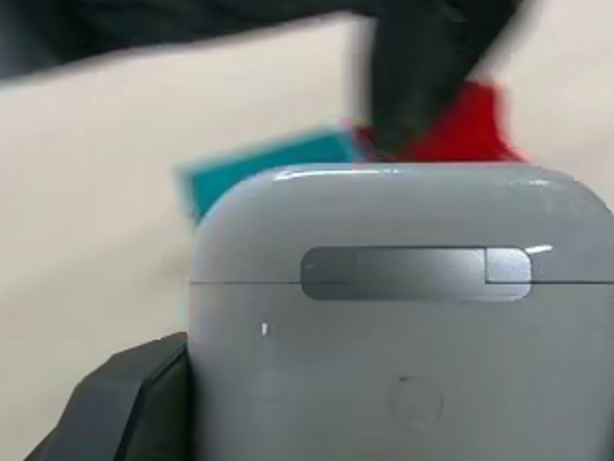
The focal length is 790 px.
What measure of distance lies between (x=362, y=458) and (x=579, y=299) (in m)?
0.030

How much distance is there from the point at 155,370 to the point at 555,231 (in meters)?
0.047

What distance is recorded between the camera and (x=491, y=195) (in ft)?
0.286

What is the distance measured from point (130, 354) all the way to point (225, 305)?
1.3cm

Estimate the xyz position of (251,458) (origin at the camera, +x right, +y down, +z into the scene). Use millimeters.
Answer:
(-6, 26, 88)

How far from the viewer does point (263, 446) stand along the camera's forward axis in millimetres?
87

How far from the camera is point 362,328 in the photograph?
0.287ft

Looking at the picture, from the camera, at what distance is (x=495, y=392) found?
0.281 feet

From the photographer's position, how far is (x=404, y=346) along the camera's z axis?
3.44 inches

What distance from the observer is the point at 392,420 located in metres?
0.086

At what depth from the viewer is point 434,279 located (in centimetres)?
8.7

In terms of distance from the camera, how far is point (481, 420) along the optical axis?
0.085 m

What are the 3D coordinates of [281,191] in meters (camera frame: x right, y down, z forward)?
(-0.003, -0.004, 0.090)

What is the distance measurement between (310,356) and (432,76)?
84 mm

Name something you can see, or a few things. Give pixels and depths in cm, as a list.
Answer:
- white case [412,348]: 8.7 cm
